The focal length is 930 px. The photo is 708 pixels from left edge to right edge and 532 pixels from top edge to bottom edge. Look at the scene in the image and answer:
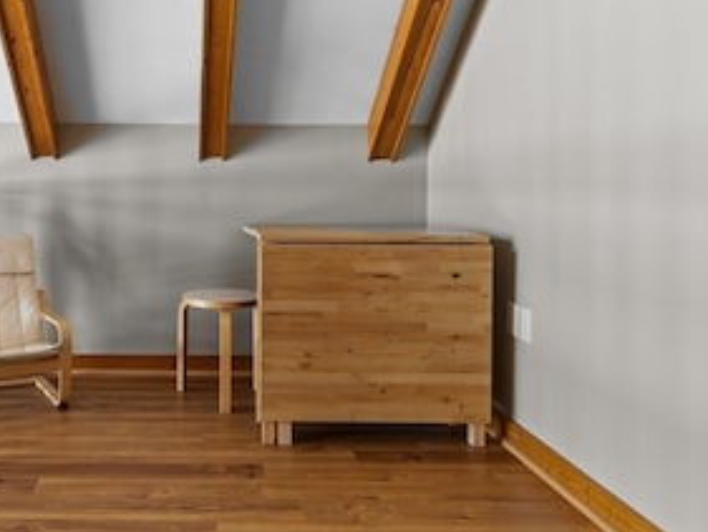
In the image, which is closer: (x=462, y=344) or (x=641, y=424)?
(x=641, y=424)

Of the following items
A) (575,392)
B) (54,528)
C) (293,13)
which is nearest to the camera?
(54,528)

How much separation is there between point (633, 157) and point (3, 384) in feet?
8.50

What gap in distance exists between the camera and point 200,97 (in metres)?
4.46

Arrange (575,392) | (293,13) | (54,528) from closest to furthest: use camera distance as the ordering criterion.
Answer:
1. (54,528)
2. (575,392)
3. (293,13)

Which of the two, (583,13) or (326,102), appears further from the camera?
(326,102)

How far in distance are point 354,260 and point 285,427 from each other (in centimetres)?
66

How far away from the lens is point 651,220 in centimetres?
259

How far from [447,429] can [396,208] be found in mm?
1481

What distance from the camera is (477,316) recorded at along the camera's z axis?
141 inches

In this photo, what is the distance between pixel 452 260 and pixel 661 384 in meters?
1.11

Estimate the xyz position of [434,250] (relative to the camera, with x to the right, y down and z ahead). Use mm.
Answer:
(282, -61, 3540)

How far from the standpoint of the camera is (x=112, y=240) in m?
4.72

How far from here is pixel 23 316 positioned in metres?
4.08

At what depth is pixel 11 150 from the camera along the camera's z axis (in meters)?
4.56

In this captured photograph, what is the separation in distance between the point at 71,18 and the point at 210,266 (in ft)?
4.96

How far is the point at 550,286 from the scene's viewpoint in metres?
3.27

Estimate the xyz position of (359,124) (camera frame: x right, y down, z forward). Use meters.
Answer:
(0.02, -0.74, 4.89)

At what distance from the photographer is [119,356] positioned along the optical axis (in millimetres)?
4746

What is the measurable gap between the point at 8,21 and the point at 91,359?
1.85m

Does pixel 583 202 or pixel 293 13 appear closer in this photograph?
pixel 583 202

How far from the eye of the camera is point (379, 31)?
420 centimetres

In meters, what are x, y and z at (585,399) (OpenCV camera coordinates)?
(0.68, 0.39, 3.03)
